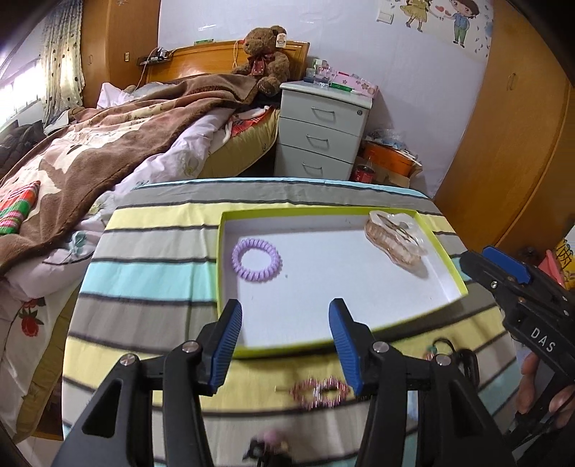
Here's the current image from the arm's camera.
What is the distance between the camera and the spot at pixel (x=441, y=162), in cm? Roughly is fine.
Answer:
Roughly 108cm.
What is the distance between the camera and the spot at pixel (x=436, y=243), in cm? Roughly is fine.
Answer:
Roughly 25cm.
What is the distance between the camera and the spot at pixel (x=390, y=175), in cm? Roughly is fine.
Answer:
Roughly 107cm.
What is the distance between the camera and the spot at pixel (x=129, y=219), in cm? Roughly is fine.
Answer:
Roughly 26cm.
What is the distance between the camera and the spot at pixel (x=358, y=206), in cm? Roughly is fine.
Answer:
Roughly 33cm.
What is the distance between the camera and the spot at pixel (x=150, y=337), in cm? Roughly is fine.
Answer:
Roughly 16cm.
